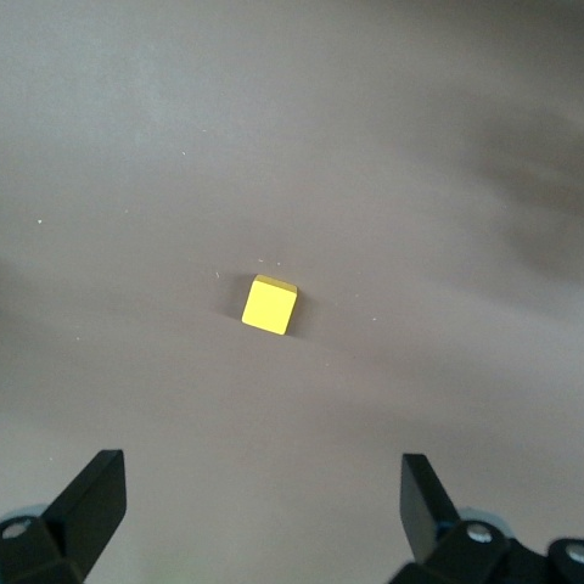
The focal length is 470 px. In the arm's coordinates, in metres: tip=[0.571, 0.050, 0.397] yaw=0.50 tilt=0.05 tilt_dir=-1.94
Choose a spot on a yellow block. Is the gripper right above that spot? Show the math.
Yellow block: pixel (273, 297)
Going straight down, the gripper lands at: (299, 293)
Gap right in the image ≈ -0.028 m
Gap up in the image ≈ 0.004 m
Image right, in the arm's axes = (cos(yaw), sin(yaw)) = (cos(0.50), sin(0.50)) = (0.878, 0.479)
Image up, in the arm's axes = (-sin(yaw), cos(yaw)) = (-0.479, 0.878)
Move = gap right × image right + gap up × image up = -0.028 × (0.878, 0.479) + 0.004 × (-0.479, 0.878) = (-0.027, -0.010) m
New position = tip + move = (0.571, 0.050) + (-0.027, -0.010) = (0.544, 0.040) m
Distance to move = √((-0.027)² + (-0.010)²) = 0.029 m
Lined up (within 0.02 m)? 0.029 ≥ 0.02, so no
